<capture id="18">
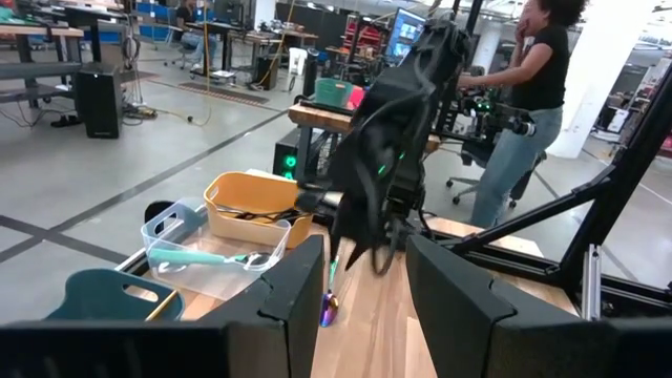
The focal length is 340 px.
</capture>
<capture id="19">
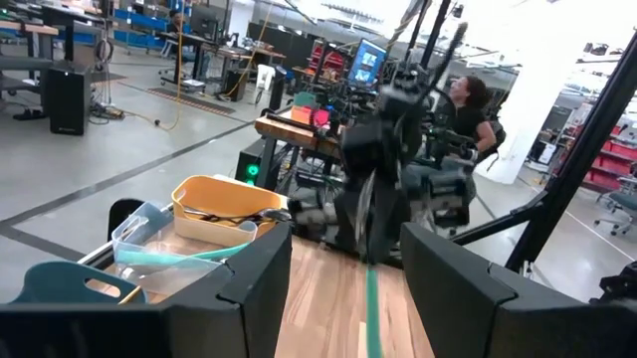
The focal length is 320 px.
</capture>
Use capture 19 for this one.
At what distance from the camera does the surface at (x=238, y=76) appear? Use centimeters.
Approx. 560 centimeters.
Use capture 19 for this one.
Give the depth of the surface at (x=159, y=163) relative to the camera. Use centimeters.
Approx. 291 centimeters.
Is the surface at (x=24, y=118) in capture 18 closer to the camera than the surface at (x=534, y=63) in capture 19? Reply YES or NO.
YES.
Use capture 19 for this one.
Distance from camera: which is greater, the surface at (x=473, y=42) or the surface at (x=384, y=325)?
The surface at (x=473, y=42).
